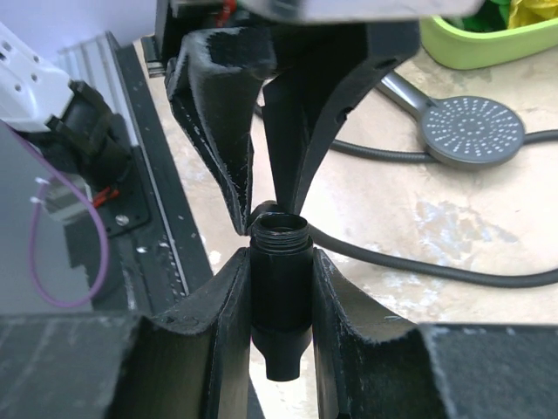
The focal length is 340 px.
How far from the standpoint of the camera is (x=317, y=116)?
0.135 m

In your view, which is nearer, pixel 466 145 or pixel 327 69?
pixel 327 69

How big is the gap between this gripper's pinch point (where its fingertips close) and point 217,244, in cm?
29.4

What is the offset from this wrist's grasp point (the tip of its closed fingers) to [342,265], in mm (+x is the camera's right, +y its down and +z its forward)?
(67, 42, 252)

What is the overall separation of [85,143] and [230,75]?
0.348m

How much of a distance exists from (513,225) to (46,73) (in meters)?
0.521

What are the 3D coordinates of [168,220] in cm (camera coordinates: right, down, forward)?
(-15.5, 0.7, 45.4)

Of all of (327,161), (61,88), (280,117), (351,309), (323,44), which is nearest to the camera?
(351,309)

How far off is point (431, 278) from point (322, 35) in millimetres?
335

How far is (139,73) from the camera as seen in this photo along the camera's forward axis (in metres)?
0.569

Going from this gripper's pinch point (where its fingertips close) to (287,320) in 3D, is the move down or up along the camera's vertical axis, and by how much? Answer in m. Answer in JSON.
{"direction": "down", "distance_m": 0.021}

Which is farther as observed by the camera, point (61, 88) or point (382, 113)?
point (382, 113)

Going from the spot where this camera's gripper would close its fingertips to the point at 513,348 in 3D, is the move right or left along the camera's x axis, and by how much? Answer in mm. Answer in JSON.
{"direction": "right", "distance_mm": 23}

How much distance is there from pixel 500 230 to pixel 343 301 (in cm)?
38.7

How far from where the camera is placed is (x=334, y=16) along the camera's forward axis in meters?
0.089

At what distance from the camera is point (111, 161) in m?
0.435

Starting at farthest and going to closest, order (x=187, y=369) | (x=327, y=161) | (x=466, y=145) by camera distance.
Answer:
(x=327, y=161) > (x=466, y=145) > (x=187, y=369)

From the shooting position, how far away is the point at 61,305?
41.4 centimetres

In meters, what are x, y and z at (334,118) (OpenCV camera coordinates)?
(0.020, -0.039, 0.139)

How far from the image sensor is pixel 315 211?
43.2 cm

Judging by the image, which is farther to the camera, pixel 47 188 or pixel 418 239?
pixel 47 188

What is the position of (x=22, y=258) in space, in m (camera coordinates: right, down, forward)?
(-0.348, 0.058, 0.447)

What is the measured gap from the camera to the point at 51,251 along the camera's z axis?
0.447 metres

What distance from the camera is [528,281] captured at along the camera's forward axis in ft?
1.196

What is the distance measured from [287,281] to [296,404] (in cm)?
28.6

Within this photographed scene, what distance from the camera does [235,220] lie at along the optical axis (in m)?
0.176

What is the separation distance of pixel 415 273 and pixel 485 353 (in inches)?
15.06
